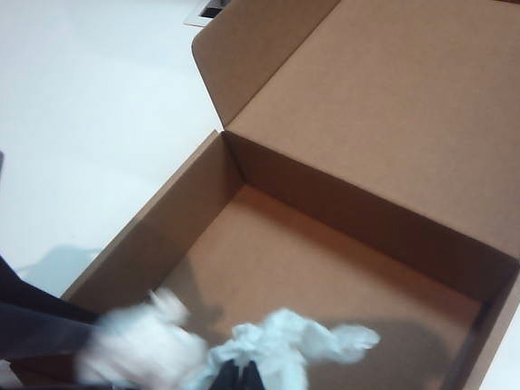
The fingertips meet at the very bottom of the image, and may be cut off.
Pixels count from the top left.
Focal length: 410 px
(1) What lateral correction lines the TCP up with the box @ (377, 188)? No need to be exact.
Solution: right by 6cm
